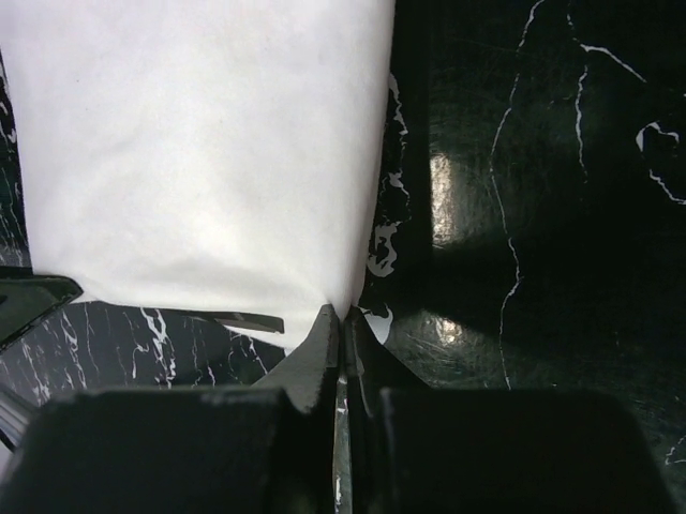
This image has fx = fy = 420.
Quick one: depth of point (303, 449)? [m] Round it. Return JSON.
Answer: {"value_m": 0.05}
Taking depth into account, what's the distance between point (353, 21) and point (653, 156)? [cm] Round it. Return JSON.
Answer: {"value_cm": 9}
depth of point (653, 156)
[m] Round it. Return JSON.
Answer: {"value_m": 0.10}
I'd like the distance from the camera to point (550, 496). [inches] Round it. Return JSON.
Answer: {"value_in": 1}
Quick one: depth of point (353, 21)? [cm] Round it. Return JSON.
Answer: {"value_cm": 13}
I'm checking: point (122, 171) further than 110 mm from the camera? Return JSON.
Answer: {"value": true}
